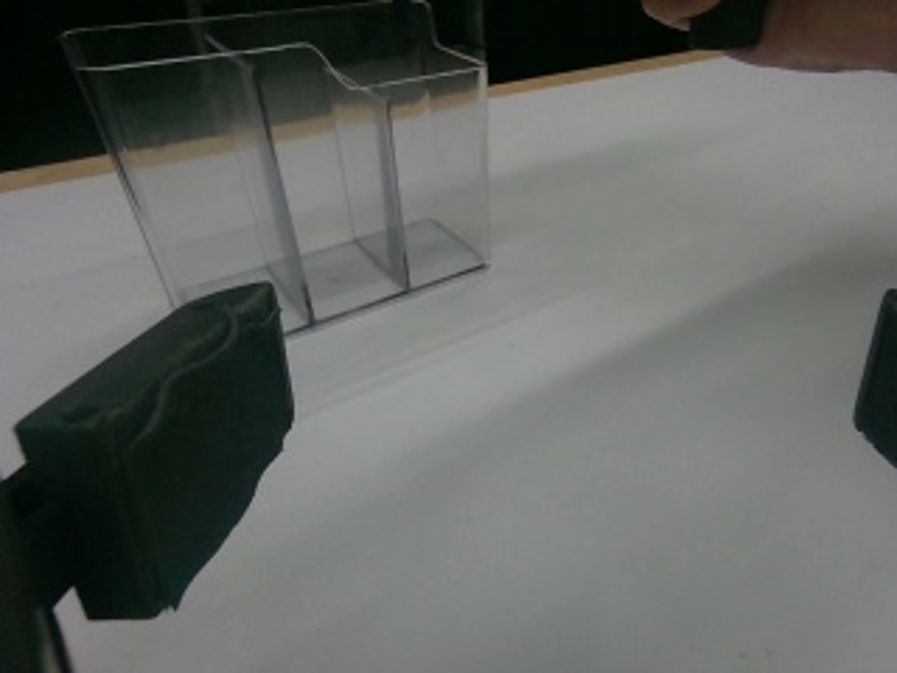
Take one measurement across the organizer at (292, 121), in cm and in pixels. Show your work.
Physical size ≈ 12.8 cm
Opposite edges: (123, 185), (486, 152)
Size in the image = √((486 - 123)² + (185 - 152)²) = 364 px
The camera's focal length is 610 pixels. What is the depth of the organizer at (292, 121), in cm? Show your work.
Distance = focal length × physical size / size in the image = 610 × 12.8 / 364 = 21.5 cm
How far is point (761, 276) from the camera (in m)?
0.278
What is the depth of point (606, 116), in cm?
46.2
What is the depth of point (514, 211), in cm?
32.7
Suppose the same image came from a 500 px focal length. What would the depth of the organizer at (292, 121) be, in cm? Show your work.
Distance = focal length × physical size / size in the image = 500 × 12.8 / 364 = 17.6 cm
